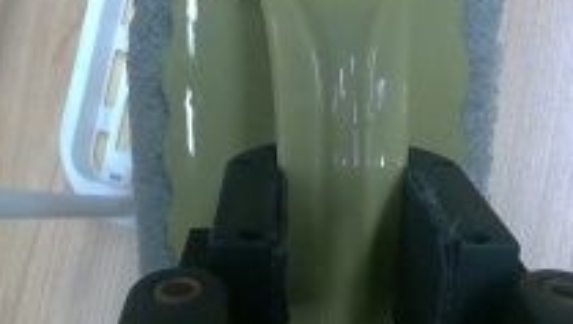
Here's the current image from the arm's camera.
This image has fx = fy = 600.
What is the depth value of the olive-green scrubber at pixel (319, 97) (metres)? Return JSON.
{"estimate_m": 0.094}

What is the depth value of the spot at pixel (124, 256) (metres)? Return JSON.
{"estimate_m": 0.239}

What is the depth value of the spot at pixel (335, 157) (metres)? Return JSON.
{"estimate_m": 0.095}

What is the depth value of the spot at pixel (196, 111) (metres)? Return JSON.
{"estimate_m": 0.115}

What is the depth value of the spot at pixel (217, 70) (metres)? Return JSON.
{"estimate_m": 0.112}

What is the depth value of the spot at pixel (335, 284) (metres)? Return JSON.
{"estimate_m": 0.096}

